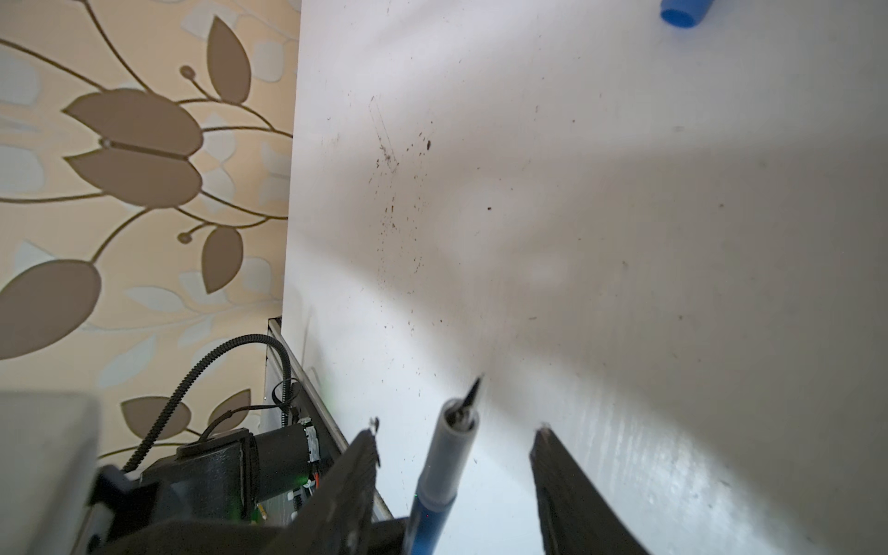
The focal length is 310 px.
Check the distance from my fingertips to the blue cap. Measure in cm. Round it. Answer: about 15 cm
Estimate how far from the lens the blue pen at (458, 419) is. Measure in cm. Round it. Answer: about 8 cm
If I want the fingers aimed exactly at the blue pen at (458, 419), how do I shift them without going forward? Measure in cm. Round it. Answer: right: 0 cm / up: 2 cm
